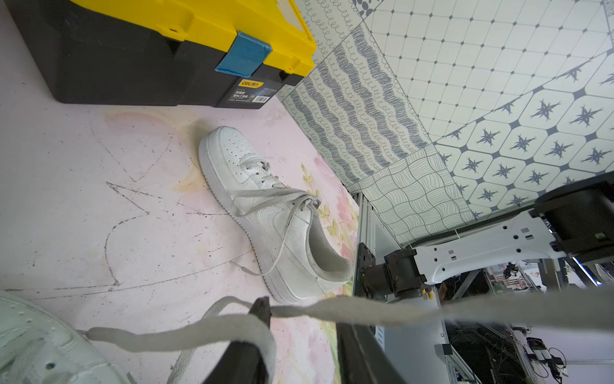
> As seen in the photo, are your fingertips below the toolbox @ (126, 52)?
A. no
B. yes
B
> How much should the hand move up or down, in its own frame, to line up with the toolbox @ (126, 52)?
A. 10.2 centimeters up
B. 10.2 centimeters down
A
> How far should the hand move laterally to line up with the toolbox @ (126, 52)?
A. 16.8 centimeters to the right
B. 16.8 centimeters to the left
B
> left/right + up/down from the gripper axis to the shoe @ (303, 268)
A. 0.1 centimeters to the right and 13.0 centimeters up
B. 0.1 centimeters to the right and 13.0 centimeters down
B
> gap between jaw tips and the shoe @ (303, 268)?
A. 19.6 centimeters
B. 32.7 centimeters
A
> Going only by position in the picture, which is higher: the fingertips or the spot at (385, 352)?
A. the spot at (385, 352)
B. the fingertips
B
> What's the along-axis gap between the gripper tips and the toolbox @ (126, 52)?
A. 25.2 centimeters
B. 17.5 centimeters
B
